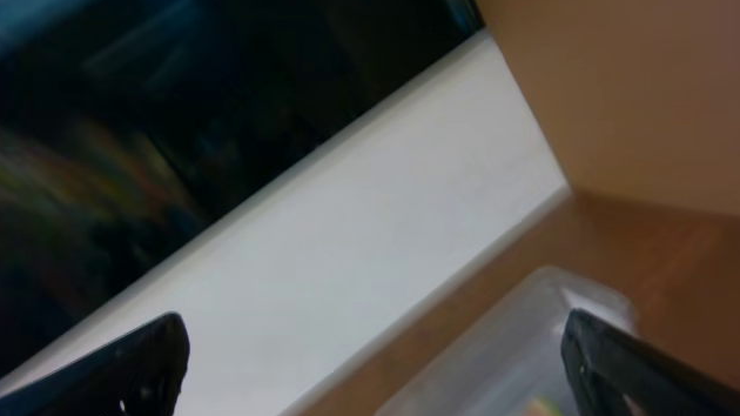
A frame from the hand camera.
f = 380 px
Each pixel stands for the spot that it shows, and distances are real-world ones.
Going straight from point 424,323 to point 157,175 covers 59.9 centimeters.
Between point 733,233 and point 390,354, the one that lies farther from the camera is point 390,354.
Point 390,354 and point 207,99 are 61.8 centimeters apart.
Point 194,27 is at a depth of 72.8 centimeters.
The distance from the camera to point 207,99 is 74.1 centimeters.
